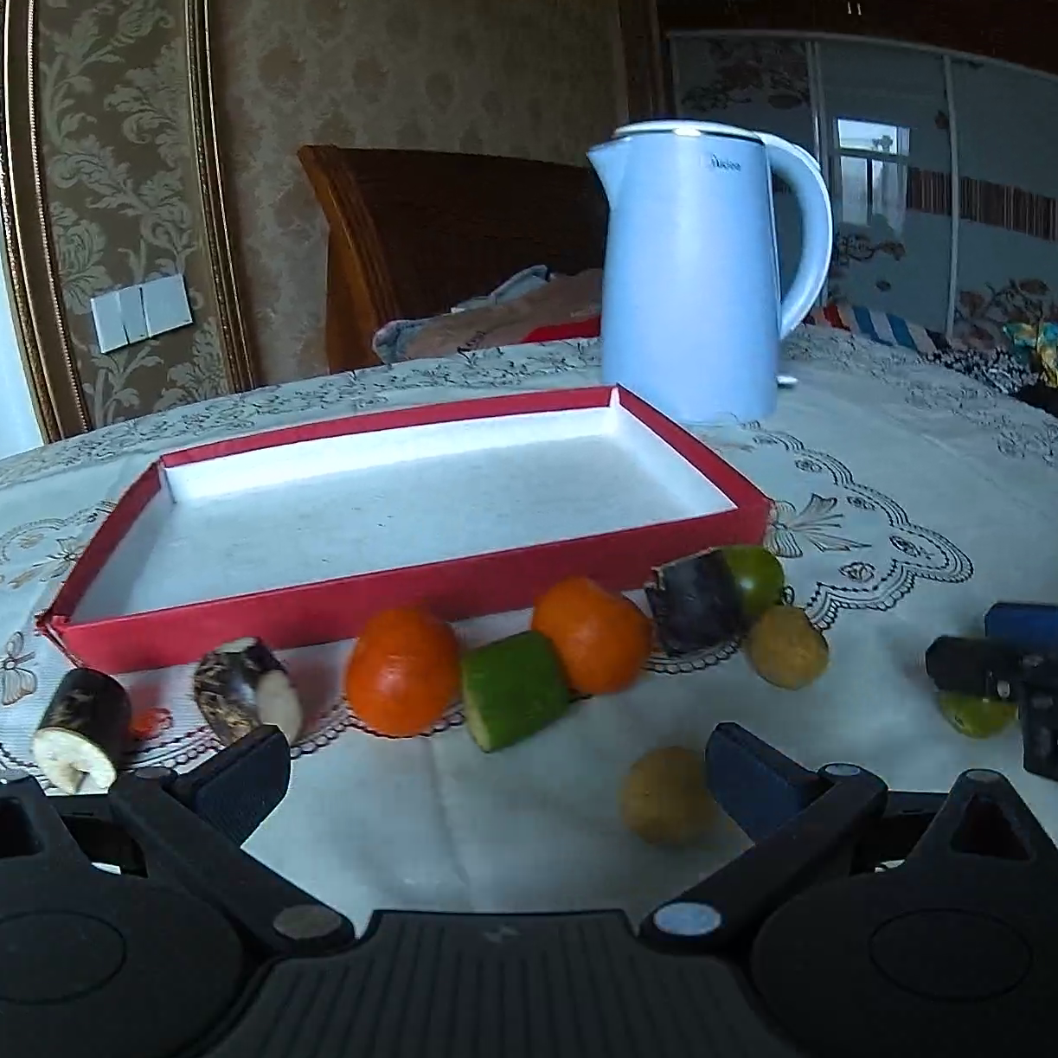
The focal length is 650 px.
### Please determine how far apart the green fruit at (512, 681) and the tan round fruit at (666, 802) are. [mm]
Roughly 62 mm.

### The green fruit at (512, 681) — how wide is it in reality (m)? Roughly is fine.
Best guess: 0.03 m.

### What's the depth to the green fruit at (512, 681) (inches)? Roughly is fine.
Approximately 8 in.

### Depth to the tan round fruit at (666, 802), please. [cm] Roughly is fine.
That's 16 cm.

